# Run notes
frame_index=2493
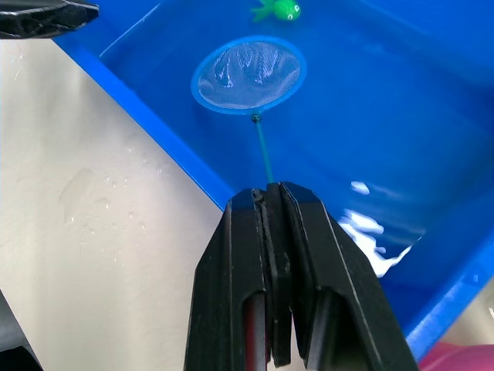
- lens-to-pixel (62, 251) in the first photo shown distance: 23.6 cm
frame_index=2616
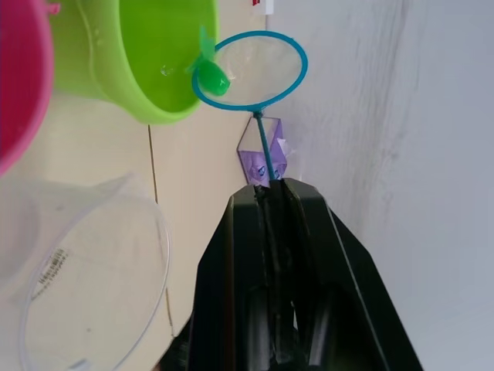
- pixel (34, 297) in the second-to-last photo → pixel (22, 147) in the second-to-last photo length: 13.4 cm
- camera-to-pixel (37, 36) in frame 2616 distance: 11.4 cm
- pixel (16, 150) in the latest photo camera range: 10.8 cm
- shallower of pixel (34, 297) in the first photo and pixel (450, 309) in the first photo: pixel (450, 309) in the first photo
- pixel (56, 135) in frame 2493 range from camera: 27.2 cm
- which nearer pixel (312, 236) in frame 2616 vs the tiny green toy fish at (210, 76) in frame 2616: pixel (312, 236) in frame 2616
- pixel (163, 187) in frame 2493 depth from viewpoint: 23.8 cm
